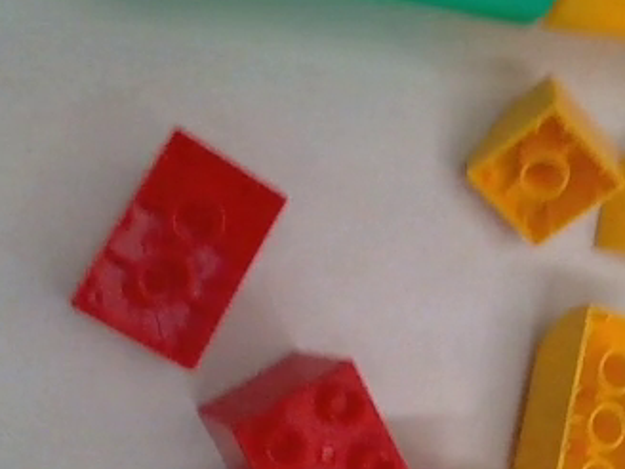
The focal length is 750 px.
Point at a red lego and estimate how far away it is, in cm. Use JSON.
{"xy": [168, 271], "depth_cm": 17.2}
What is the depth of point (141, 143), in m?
0.194
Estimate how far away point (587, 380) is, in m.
0.215
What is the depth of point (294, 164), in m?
0.208
